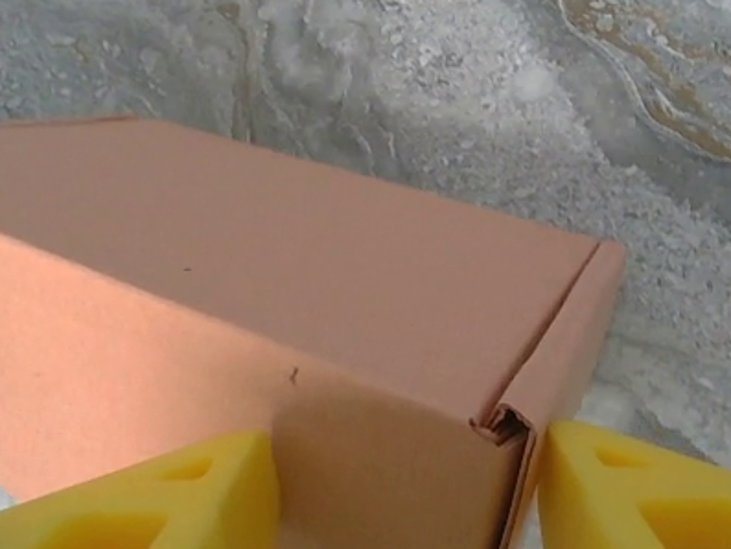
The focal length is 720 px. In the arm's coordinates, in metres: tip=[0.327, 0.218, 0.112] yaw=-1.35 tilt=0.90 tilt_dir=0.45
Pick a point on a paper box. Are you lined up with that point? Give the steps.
Paper box: pixel (225, 282)
Where the gripper would land if lowered vertically: (401, 462)
Error right in the image: about -0.026 m
Error up in the image: about 0.025 m
Image right, in the arm's axes = (cos(yaw), sin(yaw)) = (cos(-1.35), sin(-1.35)) = (0.219, -0.976)
Image up, in the arm's axes = (-sin(yaw), cos(yaw)) = (0.976, 0.219)
Move = error right * image right + error up * image up = -0.026 * (0.219, -0.976) + 0.025 * (0.976, 0.219) = (0.019, 0.031) m
Goal = tip + move = (0.327, 0.218) + (0.019, 0.031) = (0.346, 0.249) m
Length of the move = sqrt(0.019^2 + 0.031^2) = 0.036 m
Lined up (within 0.02 m)? 0.036 >= 0.02, so no
